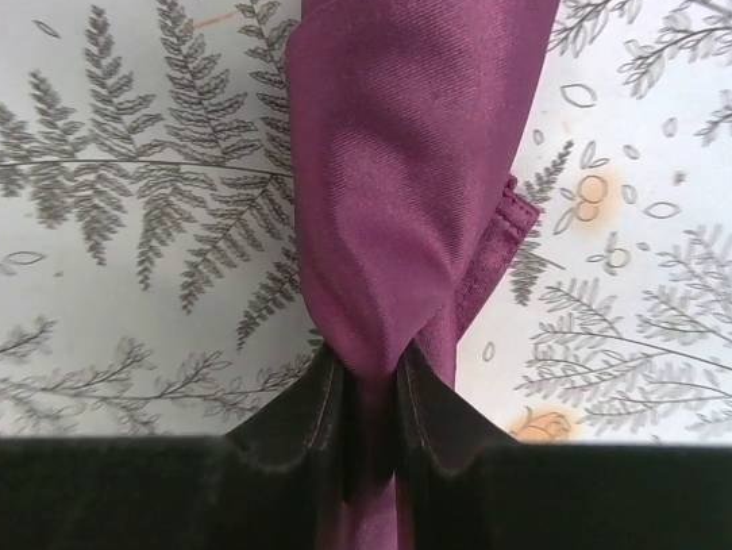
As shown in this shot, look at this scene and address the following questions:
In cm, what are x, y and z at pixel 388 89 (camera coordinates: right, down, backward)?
(0.4, -3.6, -10.5)

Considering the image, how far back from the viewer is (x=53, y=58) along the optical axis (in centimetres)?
12.4

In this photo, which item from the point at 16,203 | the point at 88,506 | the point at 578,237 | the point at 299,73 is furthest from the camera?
the point at 578,237

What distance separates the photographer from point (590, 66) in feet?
0.460

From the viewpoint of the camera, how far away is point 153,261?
14.3 cm

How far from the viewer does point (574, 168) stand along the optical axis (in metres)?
0.149

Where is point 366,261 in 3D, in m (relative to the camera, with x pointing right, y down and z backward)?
(0.000, -0.003, -0.113)

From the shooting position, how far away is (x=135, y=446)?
0.034m

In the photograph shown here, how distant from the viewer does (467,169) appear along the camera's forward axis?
0.114 metres

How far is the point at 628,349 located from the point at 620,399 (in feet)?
0.063

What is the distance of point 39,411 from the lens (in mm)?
153

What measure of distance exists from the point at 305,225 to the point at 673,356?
136 mm

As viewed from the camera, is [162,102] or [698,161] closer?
[162,102]

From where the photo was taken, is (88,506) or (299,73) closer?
(88,506)

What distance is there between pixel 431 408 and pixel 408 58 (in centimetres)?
6.6

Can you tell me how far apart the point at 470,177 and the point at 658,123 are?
72mm

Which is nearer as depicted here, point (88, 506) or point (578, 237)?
point (88, 506)

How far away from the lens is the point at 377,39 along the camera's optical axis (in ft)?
0.334

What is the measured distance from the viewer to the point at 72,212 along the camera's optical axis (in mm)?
136

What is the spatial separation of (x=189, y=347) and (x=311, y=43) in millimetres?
90

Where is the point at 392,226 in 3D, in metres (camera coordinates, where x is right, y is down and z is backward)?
(0.006, -0.010, -0.115)

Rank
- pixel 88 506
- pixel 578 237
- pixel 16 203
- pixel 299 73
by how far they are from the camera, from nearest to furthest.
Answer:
pixel 88 506, pixel 299 73, pixel 16 203, pixel 578 237

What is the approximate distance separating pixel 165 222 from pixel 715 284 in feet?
0.554
